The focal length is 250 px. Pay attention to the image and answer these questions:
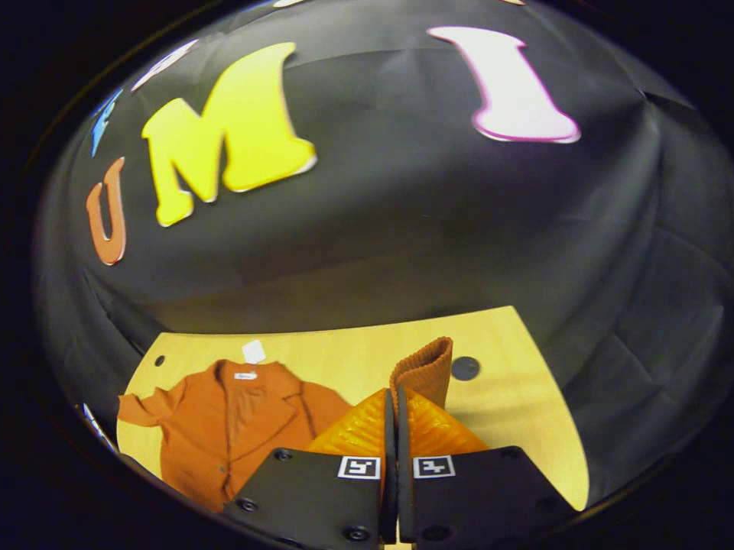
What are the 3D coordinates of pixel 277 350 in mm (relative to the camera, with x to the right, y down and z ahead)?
(-202, 184, 495)

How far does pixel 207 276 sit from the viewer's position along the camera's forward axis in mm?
453

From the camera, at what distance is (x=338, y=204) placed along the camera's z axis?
1.207ft

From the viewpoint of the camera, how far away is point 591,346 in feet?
1.555

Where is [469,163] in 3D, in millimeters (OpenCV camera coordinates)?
(152, -197, 318)

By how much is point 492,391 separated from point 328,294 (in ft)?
1.160

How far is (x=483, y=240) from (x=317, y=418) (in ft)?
1.421

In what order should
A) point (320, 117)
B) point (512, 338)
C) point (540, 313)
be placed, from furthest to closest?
1. point (540, 313)
2. point (512, 338)
3. point (320, 117)

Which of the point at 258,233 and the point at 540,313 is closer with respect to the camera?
the point at 258,233

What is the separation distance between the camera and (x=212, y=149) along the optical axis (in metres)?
0.310

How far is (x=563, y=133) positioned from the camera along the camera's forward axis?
0.249 metres

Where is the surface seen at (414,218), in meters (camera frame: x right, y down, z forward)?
(0.073, -0.102, 0.378)

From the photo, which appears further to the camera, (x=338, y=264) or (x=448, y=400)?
(x=338, y=264)

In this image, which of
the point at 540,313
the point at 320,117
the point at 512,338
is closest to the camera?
the point at 320,117

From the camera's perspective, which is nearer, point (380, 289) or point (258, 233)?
point (258, 233)

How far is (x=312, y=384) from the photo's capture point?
1.253ft

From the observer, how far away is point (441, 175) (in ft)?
1.093

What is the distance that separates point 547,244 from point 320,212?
0.420 meters

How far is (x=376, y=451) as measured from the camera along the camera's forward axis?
6.9 centimetres

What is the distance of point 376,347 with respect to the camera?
45.5 centimetres

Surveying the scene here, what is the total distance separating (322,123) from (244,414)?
0.561m

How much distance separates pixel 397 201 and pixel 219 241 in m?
0.337

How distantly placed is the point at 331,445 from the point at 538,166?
1.545ft
